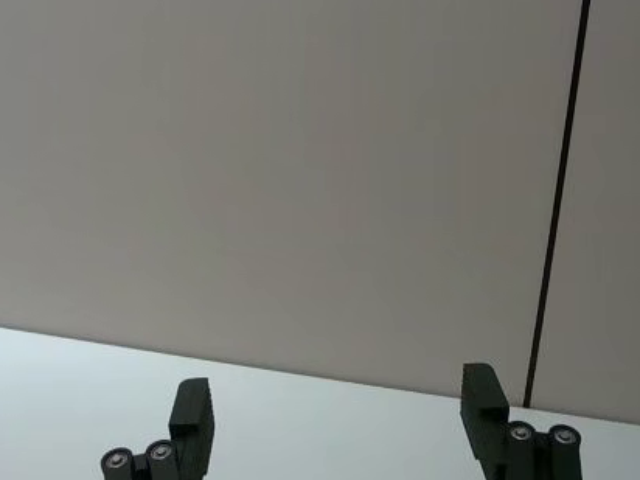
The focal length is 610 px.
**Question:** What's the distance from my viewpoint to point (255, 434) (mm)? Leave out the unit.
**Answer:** 391

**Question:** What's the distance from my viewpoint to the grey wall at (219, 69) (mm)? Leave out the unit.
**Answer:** 380

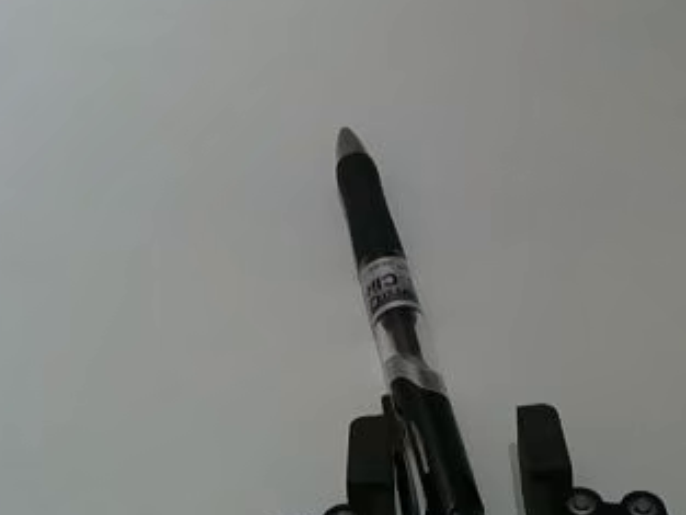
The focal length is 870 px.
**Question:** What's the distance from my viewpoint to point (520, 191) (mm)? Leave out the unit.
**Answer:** 243

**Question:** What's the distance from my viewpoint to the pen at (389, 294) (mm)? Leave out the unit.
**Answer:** 209

